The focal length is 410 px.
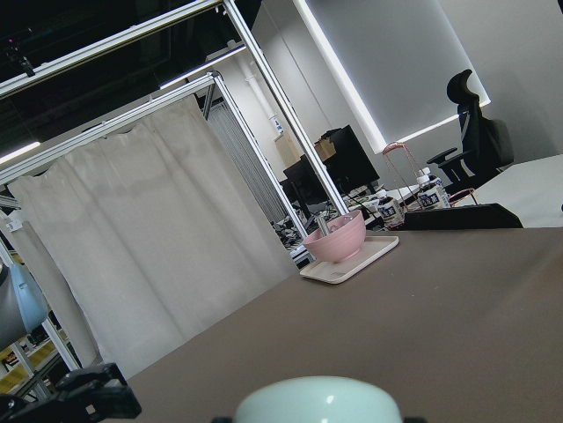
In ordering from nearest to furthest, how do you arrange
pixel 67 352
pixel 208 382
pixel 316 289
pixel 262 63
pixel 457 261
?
pixel 457 261 → pixel 208 382 → pixel 316 289 → pixel 262 63 → pixel 67 352

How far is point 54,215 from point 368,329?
155.0 centimetres

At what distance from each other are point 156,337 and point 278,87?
1.188 metres

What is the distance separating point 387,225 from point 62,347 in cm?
146.6

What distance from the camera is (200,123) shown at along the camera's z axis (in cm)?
192.4

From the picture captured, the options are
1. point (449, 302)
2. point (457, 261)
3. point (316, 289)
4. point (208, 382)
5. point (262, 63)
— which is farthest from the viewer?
point (262, 63)

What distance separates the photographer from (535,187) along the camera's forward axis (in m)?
1.211

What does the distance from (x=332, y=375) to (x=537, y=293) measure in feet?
0.987

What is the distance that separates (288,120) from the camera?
1.366m

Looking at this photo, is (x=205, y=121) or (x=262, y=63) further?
(x=205, y=121)

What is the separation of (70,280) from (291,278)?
1.029 metres

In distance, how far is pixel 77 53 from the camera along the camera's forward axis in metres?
1.212

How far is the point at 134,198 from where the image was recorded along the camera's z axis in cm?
181.5

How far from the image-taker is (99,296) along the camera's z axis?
1756 mm

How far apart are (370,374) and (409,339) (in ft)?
0.258

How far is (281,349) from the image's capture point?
2.644 feet

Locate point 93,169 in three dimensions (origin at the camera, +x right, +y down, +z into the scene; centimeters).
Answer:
(-82.7, -17.7, 178.0)

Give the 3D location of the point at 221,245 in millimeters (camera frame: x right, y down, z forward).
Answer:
(-284, 163, 1883)

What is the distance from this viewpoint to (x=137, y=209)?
5.948 ft

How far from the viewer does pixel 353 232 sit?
3.693 feet

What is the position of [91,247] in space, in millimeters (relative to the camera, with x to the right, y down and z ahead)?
(-825, 160, 1760)

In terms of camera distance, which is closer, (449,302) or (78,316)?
(449,302)

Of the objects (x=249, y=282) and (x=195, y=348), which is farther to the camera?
(x=249, y=282)
